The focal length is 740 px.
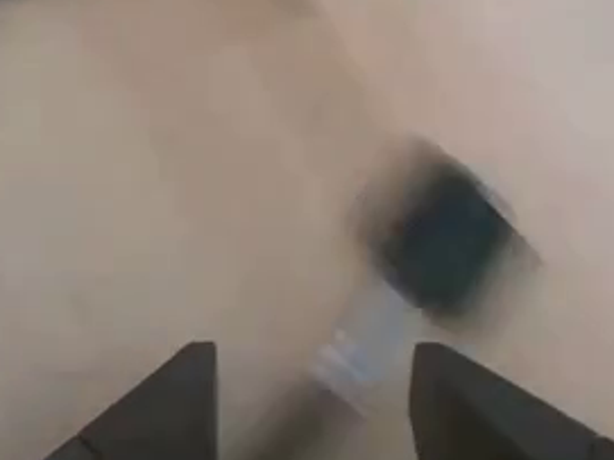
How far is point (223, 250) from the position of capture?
12.0 centimetres

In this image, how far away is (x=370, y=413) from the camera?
119 mm

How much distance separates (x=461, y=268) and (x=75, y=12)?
0.264 ft

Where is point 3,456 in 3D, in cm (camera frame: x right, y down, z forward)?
(-4.3, 3.2, 10.0)

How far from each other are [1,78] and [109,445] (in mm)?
74

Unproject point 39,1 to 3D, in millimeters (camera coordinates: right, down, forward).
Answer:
(-46, -39, 125)

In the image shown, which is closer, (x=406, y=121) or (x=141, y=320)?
(x=141, y=320)

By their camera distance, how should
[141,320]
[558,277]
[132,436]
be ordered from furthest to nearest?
[558,277] > [141,320] > [132,436]

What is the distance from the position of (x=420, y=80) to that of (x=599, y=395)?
66 millimetres

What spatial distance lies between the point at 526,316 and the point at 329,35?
63 mm

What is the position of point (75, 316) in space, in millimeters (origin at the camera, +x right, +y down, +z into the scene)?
(-35, 13, 109)

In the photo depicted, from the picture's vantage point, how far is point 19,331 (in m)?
0.106

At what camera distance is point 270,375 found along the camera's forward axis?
116 millimetres

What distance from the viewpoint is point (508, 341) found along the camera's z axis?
132 millimetres

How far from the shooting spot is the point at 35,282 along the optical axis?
109 millimetres

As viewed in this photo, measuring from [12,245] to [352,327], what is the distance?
56 mm

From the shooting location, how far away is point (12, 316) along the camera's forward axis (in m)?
0.106

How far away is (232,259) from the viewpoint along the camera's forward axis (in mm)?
120

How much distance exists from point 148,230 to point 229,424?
0.033m

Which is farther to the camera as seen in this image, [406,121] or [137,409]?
[406,121]

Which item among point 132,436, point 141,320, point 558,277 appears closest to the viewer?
point 132,436

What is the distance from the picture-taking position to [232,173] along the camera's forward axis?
12.6cm

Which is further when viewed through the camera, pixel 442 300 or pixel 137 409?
pixel 442 300
